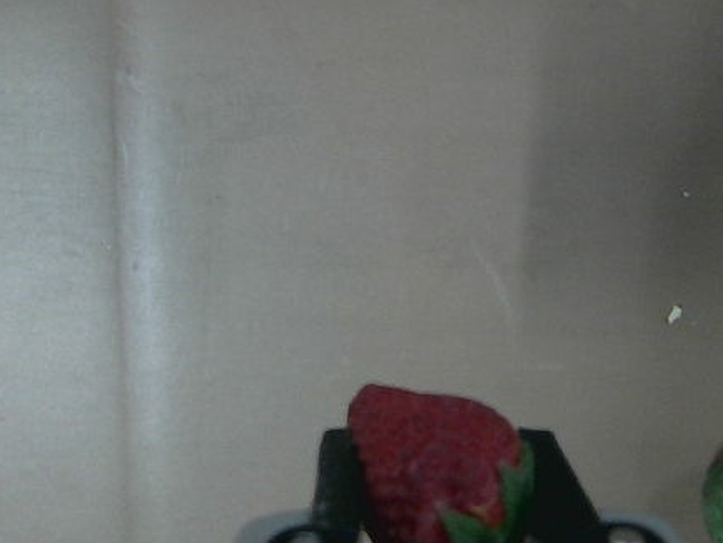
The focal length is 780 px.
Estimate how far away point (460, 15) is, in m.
0.222
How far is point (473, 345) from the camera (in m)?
0.242
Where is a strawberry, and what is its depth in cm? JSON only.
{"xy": [448, 466], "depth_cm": 13.1}
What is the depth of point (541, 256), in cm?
23.6
